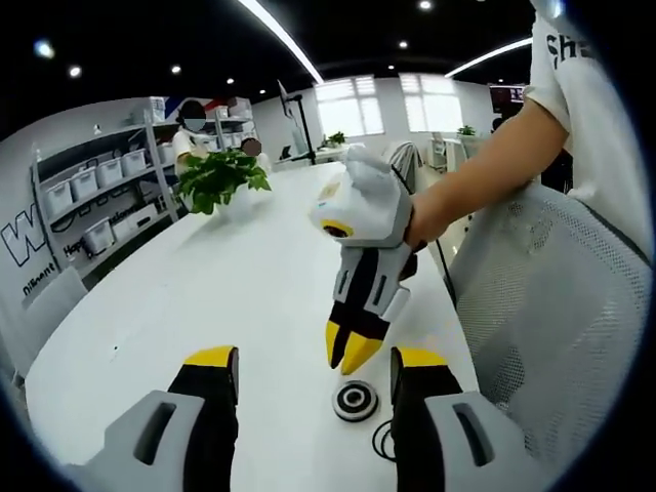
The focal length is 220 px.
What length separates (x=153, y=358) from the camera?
23.7 centimetres

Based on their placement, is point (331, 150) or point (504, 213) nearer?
point (504, 213)

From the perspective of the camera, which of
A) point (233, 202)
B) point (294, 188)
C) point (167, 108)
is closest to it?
point (233, 202)

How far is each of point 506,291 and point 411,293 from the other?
145 mm

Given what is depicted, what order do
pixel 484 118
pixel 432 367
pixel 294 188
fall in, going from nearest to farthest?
pixel 432 367, pixel 294 188, pixel 484 118

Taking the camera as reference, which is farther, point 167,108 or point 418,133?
point 418,133

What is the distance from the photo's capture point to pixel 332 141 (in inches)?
163.75

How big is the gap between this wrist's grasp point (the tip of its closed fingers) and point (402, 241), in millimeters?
109

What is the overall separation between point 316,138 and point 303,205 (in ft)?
17.655

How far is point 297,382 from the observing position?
0.677ft

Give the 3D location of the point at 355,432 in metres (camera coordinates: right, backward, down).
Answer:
(0.029, -0.147, 0.170)

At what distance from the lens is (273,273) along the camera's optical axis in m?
0.414

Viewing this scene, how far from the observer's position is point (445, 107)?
430.5 cm

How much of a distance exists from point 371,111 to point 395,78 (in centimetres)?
124.7

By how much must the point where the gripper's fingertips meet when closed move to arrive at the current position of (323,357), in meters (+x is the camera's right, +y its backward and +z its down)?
(-0.004, -0.119, 0.069)

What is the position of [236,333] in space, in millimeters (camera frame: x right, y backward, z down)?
(-129, -284, 124)

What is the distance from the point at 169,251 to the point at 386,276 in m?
0.776

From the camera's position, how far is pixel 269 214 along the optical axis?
751 millimetres

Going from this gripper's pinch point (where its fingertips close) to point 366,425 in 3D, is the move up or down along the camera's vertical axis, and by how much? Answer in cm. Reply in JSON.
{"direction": "down", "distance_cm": 10.7}

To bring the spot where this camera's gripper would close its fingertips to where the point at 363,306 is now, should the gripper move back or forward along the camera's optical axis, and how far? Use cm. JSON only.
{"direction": "forward", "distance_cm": 8.4}

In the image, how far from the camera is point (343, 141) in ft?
13.802

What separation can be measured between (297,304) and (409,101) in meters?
6.229

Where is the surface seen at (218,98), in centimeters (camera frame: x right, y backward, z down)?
(-219.0, -331.4, -313.4)

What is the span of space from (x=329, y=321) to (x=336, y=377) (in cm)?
6.7

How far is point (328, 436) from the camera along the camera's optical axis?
0.146 m

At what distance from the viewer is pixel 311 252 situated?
46.1 cm

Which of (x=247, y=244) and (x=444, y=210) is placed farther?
(x=247, y=244)
